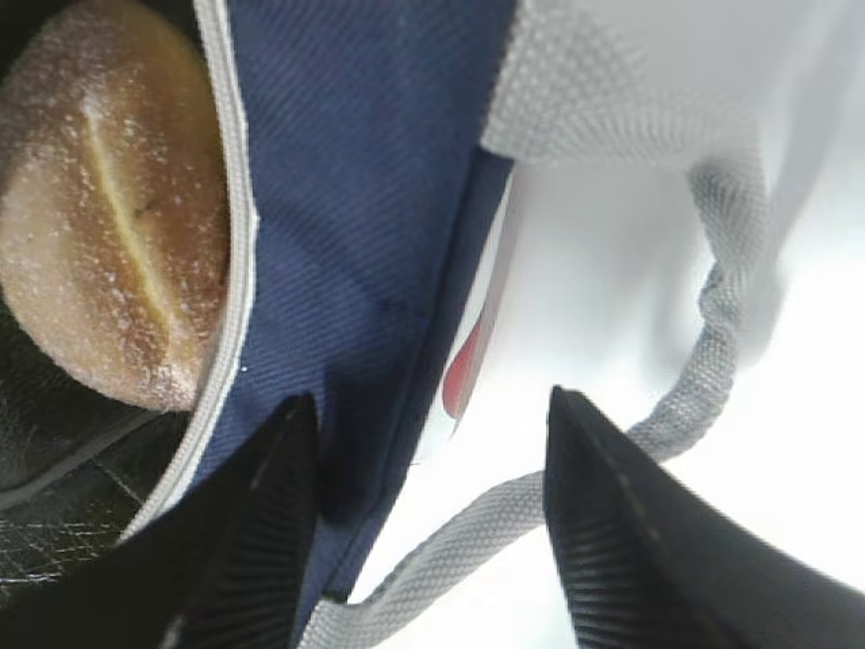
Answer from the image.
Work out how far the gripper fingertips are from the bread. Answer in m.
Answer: I'd put it at 0.092 m.
